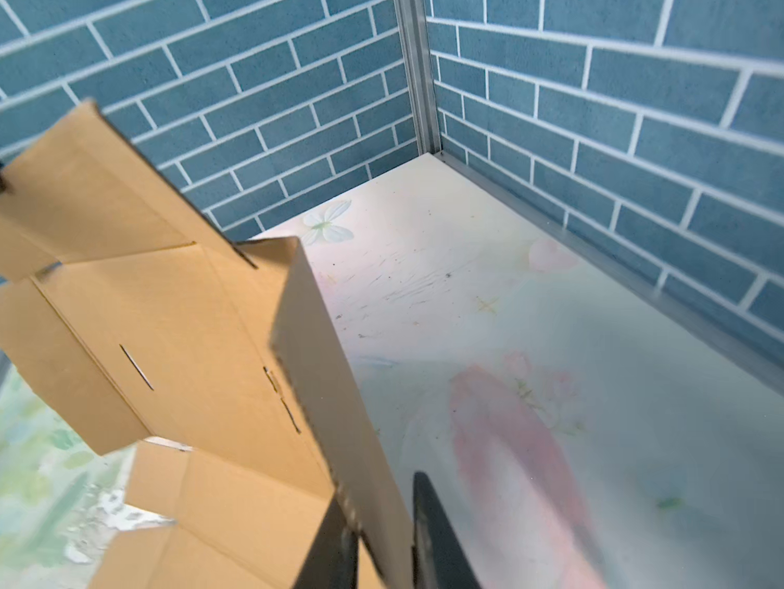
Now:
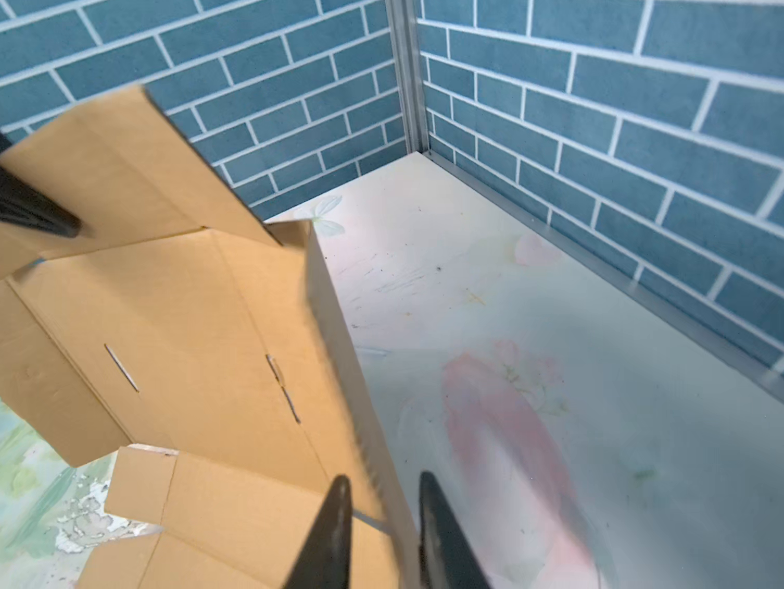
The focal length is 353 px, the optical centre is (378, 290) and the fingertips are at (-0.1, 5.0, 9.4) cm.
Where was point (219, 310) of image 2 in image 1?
[217, 322]
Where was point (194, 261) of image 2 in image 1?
[190, 273]
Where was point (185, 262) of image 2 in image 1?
[182, 274]
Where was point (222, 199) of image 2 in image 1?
[194, 220]
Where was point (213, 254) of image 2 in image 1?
[206, 267]
